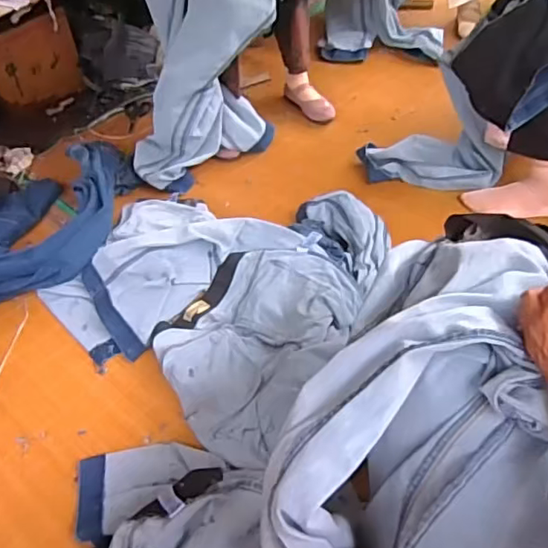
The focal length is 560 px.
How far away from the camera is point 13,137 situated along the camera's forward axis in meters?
1.856

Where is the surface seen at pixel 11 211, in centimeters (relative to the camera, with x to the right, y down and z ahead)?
(-67.5, -16.0, 140.4)

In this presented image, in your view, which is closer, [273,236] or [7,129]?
[273,236]

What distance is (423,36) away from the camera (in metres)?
2.088

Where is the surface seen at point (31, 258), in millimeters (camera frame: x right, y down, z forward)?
(-536, -35, 1211)

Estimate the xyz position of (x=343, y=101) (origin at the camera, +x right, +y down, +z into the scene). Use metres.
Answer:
(0.238, -0.594, 1.946)

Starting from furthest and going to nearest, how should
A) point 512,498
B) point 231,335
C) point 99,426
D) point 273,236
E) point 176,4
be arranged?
point 176,4 → point 273,236 → point 231,335 → point 99,426 → point 512,498

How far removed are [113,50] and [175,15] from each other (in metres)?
0.587

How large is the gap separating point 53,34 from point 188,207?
3.079 feet

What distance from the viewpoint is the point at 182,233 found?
4.053ft

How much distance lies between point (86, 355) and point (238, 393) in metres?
0.337

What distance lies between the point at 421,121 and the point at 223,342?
42.15 inches

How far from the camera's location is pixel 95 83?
6.496 feet

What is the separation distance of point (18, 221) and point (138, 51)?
936 millimetres

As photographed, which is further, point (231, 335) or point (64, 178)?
point (64, 178)

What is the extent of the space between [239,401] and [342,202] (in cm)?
56.4

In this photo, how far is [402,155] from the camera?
1572mm

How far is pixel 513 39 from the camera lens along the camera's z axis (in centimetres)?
124.3

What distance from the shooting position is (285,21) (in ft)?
5.447

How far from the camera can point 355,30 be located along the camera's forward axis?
7.174 feet

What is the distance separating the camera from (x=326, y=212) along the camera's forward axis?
138.3 centimetres

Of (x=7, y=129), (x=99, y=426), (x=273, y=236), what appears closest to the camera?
(x=99, y=426)

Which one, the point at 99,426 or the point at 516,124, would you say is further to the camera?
the point at 516,124
